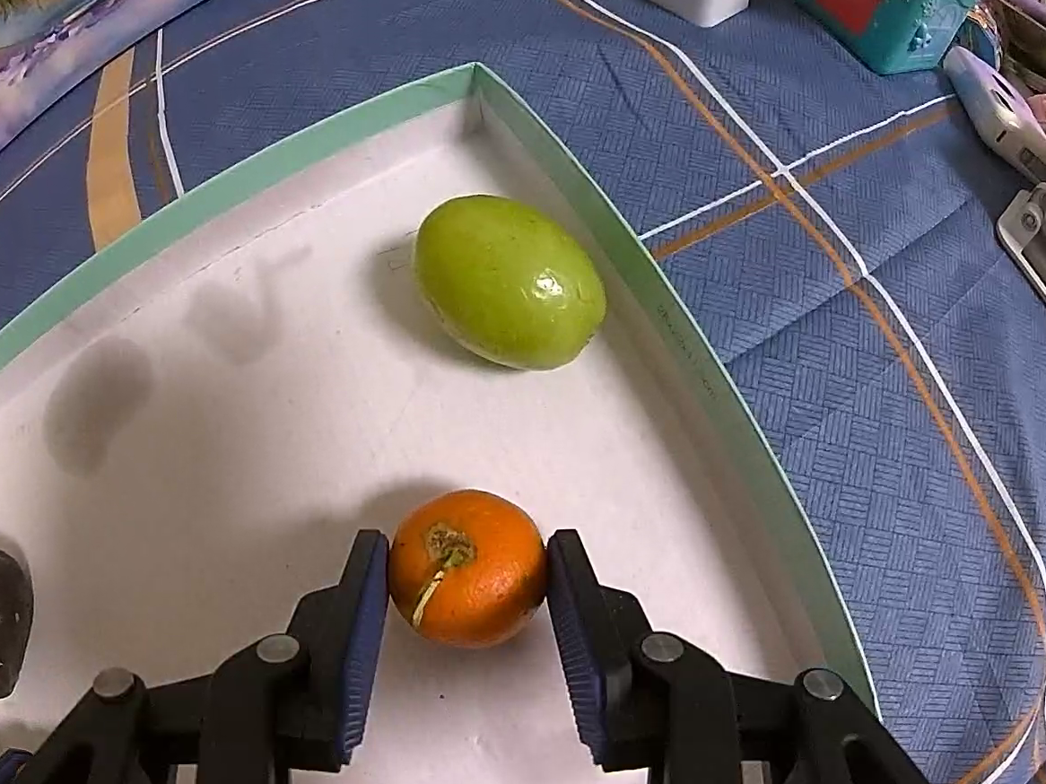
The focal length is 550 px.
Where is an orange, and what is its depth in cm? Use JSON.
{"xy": [466, 559], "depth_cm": 10.8}
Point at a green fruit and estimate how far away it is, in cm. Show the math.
Location: (506, 280)
Edges: (426, 217), (585, 345)
Span in pixels = sqrt((585 - 426)**2 + (345 - 217)**2) = 204 px
Physical span ~ 5.0 cm
Distance from the camera = focal length * physical span / span in pixels = 550 * 5.0 / 204 = 13.5 cm
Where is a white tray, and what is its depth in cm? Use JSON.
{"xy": [241, 389], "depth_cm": 16.2}
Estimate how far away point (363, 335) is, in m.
0.161
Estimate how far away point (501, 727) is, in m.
0.123
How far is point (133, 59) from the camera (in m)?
0.247
